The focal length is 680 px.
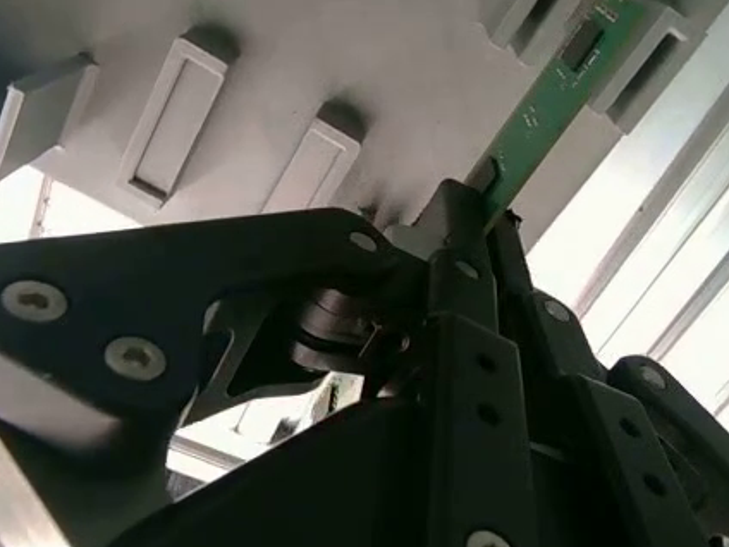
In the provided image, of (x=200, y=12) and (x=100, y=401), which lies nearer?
(x=100, y=401)

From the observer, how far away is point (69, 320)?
7.8 centimetres

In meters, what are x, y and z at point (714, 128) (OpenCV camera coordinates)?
(0.119, -0.050, 0.221)

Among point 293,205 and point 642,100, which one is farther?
point 293,205

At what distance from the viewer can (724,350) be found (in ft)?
0.87

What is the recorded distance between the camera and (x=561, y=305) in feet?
0.43

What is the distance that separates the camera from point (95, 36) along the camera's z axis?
22.1 centimetres

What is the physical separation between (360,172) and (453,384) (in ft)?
0.51

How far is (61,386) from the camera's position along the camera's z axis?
2.77 inches

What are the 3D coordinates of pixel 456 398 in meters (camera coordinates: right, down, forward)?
(0.011, 0.015, 0.084)

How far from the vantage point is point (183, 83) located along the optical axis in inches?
8.49

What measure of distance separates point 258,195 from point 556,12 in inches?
4.53

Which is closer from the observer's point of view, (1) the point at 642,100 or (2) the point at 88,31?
(1) the point at 642,100

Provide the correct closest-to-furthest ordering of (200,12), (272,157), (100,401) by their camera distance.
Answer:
(100,401), (200,12), (272,157)

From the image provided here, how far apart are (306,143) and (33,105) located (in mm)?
79

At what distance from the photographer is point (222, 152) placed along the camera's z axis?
23.5 cm

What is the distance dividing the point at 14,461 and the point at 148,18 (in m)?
0.18

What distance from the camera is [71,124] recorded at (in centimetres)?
23.5

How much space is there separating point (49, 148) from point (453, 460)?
0.20 metres

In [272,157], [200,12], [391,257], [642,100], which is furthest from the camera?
[272,157]

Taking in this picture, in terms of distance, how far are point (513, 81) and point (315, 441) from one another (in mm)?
165

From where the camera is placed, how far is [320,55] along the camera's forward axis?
0.711 ft

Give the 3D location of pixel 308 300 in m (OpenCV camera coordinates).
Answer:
(-0.009, 0.004, 0.111)
